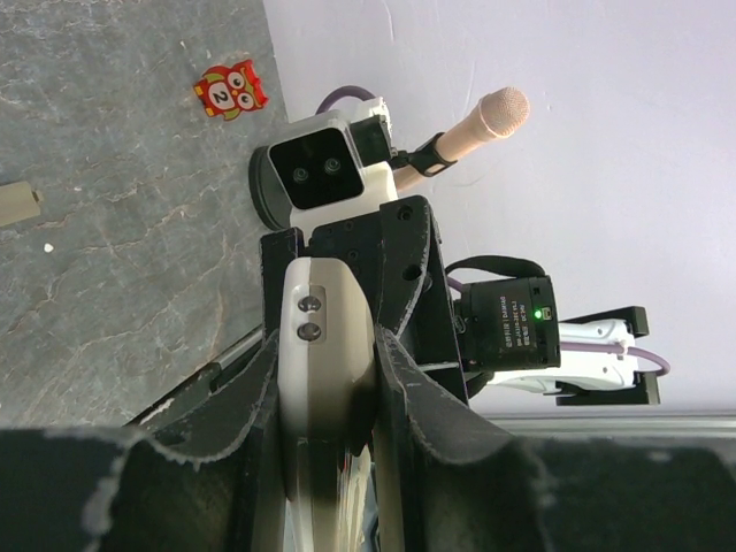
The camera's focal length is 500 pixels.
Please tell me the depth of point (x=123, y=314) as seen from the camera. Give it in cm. 40 cm.
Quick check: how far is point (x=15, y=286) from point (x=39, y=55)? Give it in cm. 17 cm.
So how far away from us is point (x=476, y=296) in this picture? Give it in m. 0.30 m.
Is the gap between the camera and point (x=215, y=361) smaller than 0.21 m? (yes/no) No.
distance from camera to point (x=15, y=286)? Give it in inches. 12 in.
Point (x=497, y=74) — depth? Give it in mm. 717 mm.
